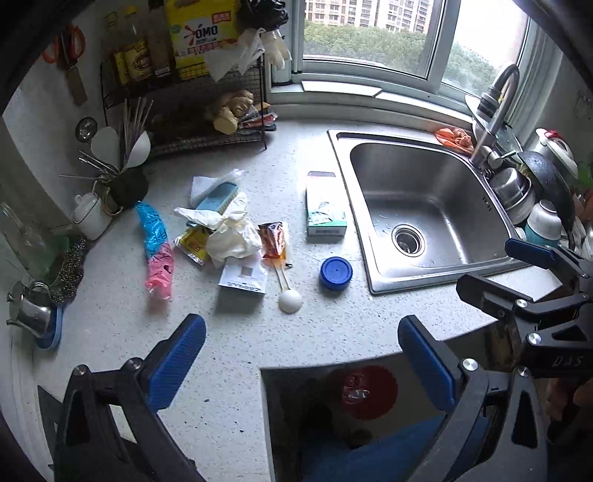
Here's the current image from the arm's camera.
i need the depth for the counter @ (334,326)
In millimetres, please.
268
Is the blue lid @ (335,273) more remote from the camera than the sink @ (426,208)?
no
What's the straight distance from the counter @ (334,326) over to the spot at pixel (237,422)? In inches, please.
7
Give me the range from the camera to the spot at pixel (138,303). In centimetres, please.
27
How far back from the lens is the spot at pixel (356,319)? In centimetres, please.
27
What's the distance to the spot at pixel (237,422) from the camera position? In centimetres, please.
20
